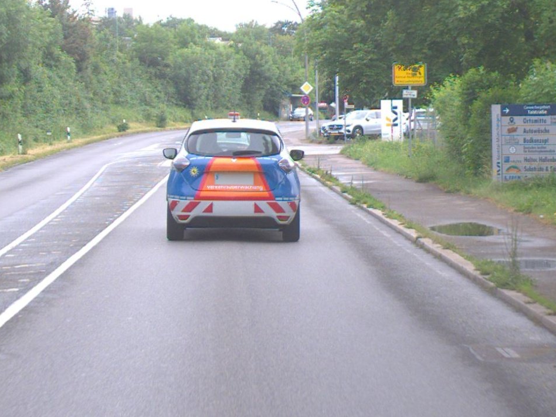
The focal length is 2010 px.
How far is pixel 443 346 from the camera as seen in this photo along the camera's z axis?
13.7 metres

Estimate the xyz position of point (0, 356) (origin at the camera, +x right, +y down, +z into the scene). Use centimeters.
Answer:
(-177, 94, 1284)

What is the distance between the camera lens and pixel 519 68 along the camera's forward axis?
145ft

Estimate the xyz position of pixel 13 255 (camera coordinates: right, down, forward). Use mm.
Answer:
(-2941, 520, 22339)

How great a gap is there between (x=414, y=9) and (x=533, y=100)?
323 centimetres

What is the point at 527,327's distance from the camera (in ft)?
49.2

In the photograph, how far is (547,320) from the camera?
614 inches

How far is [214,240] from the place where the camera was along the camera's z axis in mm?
24714

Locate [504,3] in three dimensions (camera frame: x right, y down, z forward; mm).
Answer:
(4591, -4138, 40738)

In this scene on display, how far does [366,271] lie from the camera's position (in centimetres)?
2031

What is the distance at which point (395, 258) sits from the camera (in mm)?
22105

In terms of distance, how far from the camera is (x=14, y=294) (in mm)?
17135

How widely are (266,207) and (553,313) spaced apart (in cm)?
920

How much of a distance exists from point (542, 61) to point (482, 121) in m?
6.27

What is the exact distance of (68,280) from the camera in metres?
18.7

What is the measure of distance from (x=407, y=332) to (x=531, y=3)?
29.5 metres
